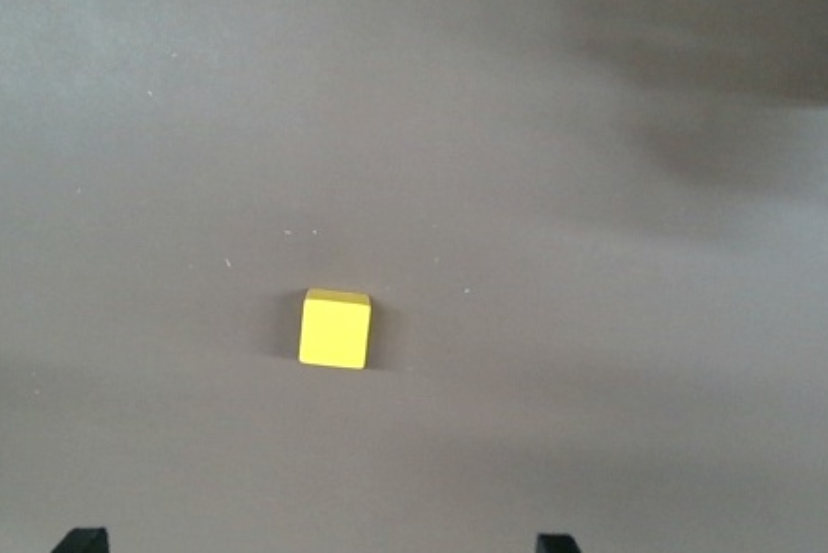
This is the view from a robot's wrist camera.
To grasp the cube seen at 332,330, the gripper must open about 5.4 cm.
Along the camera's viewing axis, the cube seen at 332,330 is 54.8 cm out.
